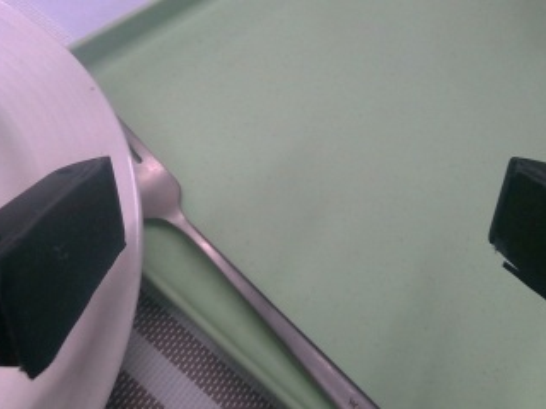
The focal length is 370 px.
**Is the metal fork at (203, 247) more distant from the camera than 31 cm?**
No

**distance from camera to the point at (180, 87) (cm)? Round it.**
Approximately 17 cm.

